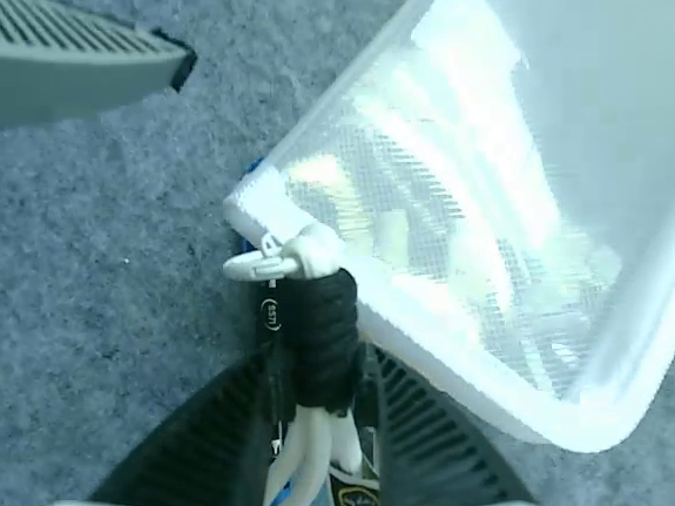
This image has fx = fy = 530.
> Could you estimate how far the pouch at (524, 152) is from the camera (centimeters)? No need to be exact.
20cm
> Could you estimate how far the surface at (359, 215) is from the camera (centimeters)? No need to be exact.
20cm
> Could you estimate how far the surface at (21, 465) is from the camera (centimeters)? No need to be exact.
19cm
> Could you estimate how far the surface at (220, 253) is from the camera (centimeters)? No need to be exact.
20cm
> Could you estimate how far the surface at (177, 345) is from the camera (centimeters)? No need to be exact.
19cm
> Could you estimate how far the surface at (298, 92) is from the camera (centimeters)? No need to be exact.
20cm
